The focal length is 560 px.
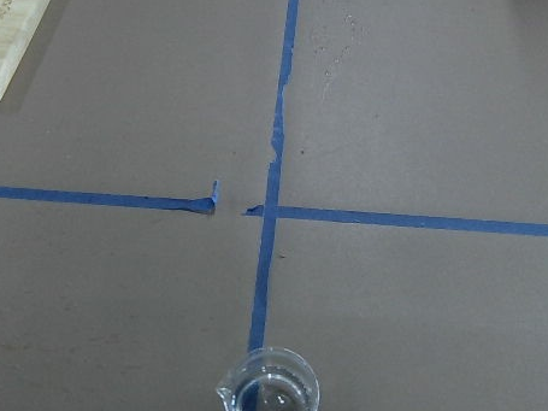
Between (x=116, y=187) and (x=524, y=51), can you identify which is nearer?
(x=116, y=187)

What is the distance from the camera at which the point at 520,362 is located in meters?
0.359

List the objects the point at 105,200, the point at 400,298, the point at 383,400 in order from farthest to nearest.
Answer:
the point at 105,200, the point at 400,298, the point at 383,400

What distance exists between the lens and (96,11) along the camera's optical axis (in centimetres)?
53.5

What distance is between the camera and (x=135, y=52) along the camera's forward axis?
0.507m

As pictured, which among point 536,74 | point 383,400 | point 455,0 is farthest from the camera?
point 455,0

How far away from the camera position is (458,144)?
0.453 metres

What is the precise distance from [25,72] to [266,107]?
0.705ft

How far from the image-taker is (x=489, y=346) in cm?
36.4

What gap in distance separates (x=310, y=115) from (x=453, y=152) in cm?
12.0

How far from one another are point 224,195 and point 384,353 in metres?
0.164

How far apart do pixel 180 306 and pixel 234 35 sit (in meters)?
0.268

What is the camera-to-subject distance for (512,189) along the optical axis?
1.411 feet

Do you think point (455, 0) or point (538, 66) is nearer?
point (538, 66)

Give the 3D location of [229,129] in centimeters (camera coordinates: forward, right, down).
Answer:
(46.0, -3.7, -6.2)

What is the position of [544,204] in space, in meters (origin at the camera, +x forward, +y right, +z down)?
(0.424, 0.206, -0.001)

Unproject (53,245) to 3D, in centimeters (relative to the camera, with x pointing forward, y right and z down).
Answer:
(40.1, -15.9, 2.9)

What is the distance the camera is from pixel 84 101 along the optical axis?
18.68 inches

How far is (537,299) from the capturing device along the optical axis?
382 mm

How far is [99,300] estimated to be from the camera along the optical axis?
14.90 inches

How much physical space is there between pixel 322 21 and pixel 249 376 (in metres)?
0.341

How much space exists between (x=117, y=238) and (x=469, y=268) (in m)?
0.253

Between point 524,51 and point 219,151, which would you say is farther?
point 524,51
